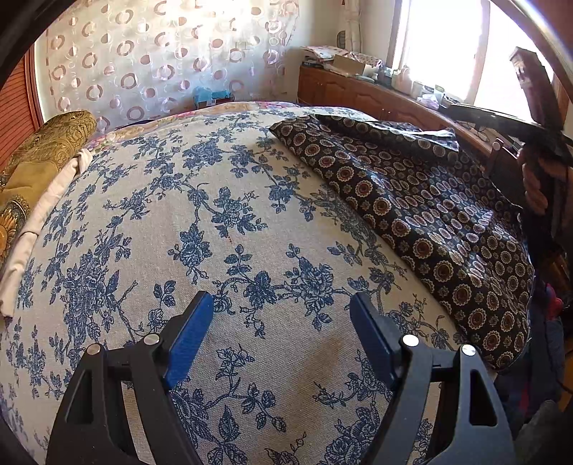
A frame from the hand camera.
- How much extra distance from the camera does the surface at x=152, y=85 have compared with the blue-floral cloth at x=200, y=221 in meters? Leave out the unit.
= 1.105
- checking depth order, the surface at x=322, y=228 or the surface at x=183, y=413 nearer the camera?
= surface at x=183, y=413
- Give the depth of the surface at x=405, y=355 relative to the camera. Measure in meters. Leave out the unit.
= 0.064
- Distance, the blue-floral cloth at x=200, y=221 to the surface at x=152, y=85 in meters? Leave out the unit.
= 1.965
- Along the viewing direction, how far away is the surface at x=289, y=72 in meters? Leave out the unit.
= 1.719
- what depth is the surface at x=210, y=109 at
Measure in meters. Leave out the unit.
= 1.146
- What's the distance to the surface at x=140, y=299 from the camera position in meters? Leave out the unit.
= 0.118
